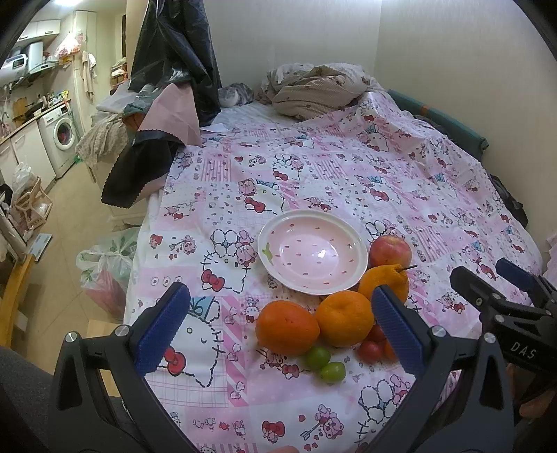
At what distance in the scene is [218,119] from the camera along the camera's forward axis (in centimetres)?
96.0

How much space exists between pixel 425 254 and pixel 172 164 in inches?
26.68

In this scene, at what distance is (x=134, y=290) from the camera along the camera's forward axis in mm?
290

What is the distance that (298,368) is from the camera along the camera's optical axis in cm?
23.2

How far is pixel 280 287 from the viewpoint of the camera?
1.090 feet

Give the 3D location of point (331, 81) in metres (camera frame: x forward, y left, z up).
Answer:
(0.801, -0.237, 0.645)

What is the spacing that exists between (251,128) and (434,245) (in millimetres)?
820

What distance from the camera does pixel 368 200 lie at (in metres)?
0.517

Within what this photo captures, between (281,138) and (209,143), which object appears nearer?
(209,143)

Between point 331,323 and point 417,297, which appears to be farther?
point 417,297

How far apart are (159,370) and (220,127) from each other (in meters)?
0.894

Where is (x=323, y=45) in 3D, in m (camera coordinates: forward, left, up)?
(1.242, -0.343, 1.404)

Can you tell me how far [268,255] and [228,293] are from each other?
96 mm

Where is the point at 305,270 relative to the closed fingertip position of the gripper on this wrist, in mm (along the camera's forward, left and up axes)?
(236, -45, -47)

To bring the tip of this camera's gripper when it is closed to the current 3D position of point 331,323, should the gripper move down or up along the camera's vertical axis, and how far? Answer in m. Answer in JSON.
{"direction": "down", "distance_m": 0.092}

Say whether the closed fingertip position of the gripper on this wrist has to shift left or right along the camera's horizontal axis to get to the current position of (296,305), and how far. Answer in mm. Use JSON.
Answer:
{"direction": "right", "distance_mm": 21}

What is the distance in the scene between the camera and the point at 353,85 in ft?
2.625

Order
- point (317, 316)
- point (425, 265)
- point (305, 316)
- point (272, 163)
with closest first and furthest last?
point (305, 316), point (317, 316), point (425, 265), point (272, 163)

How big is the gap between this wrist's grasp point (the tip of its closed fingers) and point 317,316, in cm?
17.0

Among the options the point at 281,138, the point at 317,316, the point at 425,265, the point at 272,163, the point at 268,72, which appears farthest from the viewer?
the point at 268,72

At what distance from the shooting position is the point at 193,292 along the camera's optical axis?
30.5cm

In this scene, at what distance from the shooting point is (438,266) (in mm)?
362

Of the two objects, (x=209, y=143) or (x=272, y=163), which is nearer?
(x=272, y=163)

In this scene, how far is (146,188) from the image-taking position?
0.471m

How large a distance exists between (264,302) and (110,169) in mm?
792

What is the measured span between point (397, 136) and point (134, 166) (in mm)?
904

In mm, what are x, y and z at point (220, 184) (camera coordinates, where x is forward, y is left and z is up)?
(524, 150, 98)
